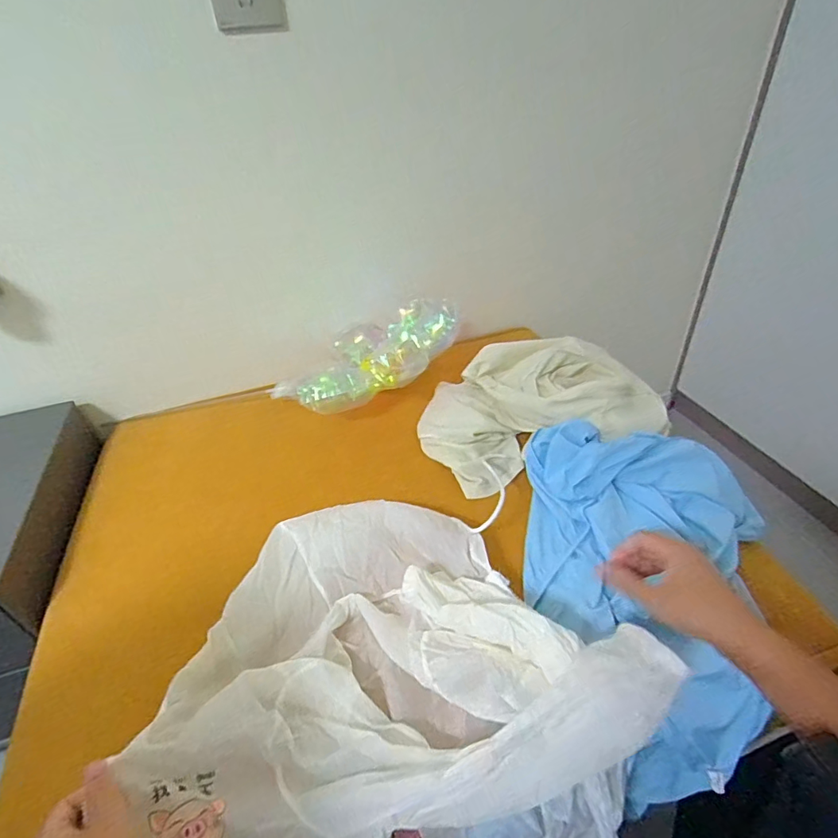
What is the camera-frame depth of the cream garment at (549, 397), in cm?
74.5
